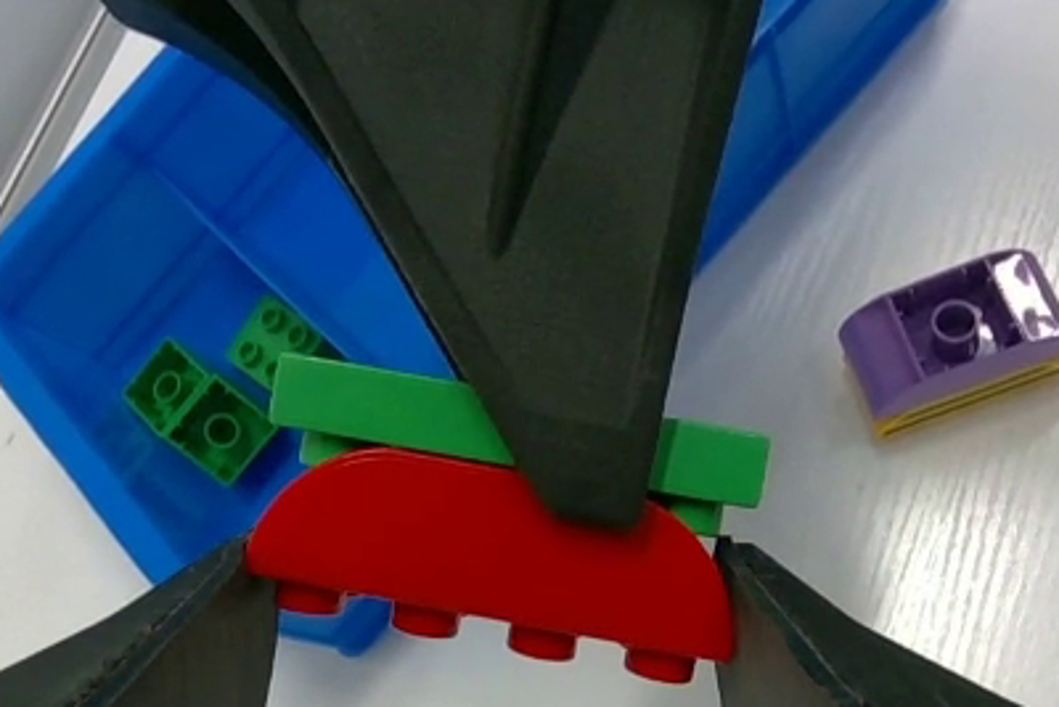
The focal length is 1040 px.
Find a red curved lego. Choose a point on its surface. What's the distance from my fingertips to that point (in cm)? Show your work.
Where the fingertips would meet: pixel (494, 567), depth ≈ 14.9 cm
Red curved lego: pixel (422, 530), depth ≈ 13.0 cm
Ahead = object depth − fingertip depth = 13.0 − 14.9 = -1.9 cm
Right of the fingertips ≈ -0.8 cm
Down from the fingertips ≈ -0.7 cm
Total distance = √(ahead² + right² + down²) = √((-1.9)² + (-0.8)² + (-0.7)²) = 2.2 cm
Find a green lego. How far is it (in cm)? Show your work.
Position in the image: (276, 332)
Edges: (248, 374), (303, 320)
Size in the image = √((303 − 248)² + (374 − 320)²) = 77 px
True size ≈ 3.2 cm
Distance = focal length × true size / size in the image = 1040 × 3.2 / 77 = 43.2 cm
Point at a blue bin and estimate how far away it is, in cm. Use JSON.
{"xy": [194, 210], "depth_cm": 39.7}
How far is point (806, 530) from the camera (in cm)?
33.9
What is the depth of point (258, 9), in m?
0.117
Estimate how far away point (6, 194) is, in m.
0.558
